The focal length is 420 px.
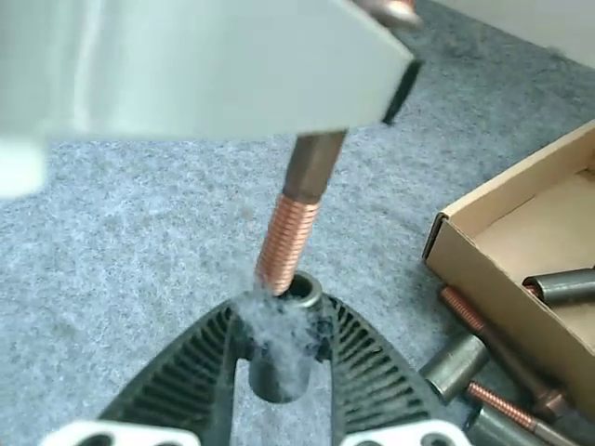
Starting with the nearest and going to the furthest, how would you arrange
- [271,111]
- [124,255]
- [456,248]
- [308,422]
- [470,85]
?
[271,111] < [308,422] < [456,248] < [124,255] < [470,85]

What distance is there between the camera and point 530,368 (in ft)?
0.622

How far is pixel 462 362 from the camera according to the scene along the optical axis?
18.5 cm

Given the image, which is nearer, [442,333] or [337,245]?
[442,333]

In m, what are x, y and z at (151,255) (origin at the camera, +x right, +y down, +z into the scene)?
(-0.088, 0.018, 0.235)

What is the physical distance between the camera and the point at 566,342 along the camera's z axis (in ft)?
0.567

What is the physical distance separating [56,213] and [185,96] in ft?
0.821

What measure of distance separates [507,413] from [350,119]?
165mm

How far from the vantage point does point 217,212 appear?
0.257 metres

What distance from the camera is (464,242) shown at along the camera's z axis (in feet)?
0.659

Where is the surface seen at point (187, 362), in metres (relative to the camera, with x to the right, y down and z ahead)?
(-0.027, 0.031, 0.092)

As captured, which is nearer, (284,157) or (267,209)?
(267,209)

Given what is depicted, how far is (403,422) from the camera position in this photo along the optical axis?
0.080m

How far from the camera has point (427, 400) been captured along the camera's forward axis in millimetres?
85

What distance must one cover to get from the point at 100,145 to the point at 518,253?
0.282 metres

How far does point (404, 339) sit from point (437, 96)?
228 mm

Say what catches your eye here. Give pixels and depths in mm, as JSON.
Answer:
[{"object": "dark sleeve", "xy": [278, 369], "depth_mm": 109}]

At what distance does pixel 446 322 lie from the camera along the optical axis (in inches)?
8.39
